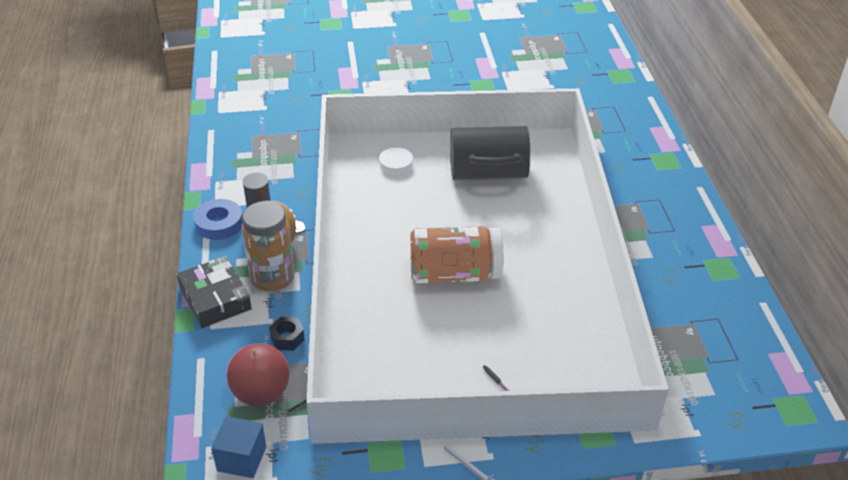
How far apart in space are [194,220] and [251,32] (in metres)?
0.550

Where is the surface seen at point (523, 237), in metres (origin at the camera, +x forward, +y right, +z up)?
(1.375, 0.140, 0.004)

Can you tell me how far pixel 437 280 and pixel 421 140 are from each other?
13.36 inches

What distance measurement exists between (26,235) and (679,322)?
1.655 metres

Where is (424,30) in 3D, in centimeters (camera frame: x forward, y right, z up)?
(180.3, 0.1, 38.7)

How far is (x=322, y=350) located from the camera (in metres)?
1.218

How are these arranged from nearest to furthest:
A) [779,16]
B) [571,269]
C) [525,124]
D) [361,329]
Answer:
[361,329]
[571,269]
[525,124]
[779,16]

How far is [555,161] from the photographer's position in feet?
4.939

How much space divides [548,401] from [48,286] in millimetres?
1474

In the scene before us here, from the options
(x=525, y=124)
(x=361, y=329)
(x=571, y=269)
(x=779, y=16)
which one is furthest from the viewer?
(x=779, y=16)

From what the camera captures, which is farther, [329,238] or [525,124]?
[525,124]

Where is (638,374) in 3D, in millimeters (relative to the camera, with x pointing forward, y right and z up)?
(1190, 262, -164)

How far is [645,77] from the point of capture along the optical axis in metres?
1.688

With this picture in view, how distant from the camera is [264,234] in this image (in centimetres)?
122.6

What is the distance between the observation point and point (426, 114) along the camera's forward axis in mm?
1538

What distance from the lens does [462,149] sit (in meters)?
1.416

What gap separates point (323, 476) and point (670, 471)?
0.390 metres

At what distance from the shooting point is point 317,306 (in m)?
1.195

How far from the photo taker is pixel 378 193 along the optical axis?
144.7cm

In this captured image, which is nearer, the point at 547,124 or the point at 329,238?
the point at 329,238

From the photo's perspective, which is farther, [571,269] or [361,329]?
[571,269]

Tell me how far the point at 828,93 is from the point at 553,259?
5.839 ft

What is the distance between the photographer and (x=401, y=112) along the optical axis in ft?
5.031
